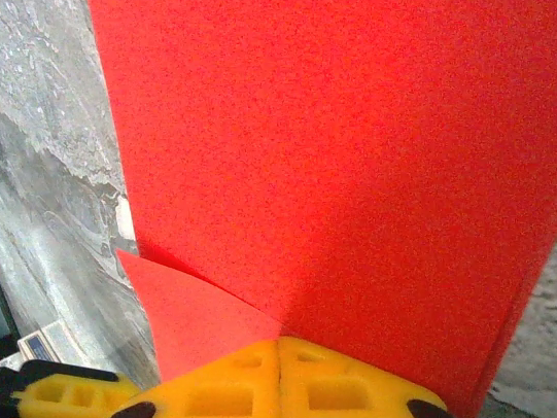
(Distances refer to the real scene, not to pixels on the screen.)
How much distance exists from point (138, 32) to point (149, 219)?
0.051 meters

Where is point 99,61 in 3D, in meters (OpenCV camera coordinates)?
(-0.049, -0.040, 0.108)

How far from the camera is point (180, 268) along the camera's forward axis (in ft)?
0.373

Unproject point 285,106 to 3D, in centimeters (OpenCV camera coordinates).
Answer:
(0.1, -1.7, 6.8)

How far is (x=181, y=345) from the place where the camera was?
0.427 feet

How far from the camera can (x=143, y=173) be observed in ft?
0.358

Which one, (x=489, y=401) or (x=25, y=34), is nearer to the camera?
(x=489, y=401)

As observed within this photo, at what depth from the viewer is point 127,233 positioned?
0.446ft

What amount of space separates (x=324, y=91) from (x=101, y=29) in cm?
6.9

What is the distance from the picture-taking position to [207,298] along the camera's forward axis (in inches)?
4.25

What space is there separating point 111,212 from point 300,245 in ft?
0.291

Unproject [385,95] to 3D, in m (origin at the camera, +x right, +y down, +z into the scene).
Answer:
(0.015, -0.016, 0.055)

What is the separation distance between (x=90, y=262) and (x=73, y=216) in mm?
21

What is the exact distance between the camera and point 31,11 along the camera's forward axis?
128mm

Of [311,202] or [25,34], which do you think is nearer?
[311,202]

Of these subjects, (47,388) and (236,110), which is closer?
(236,110)

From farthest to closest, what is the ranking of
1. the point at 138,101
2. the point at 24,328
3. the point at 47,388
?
the point at 24,328
the point at 47,388
the point at 138,101

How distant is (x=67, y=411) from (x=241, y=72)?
0.150 meters

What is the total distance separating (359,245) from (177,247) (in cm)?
6.1

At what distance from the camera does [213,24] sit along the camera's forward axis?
73 mm

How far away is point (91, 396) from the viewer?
167 mm

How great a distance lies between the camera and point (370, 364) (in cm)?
7.5

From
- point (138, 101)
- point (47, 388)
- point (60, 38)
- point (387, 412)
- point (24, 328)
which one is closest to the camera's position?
point (387, 412)
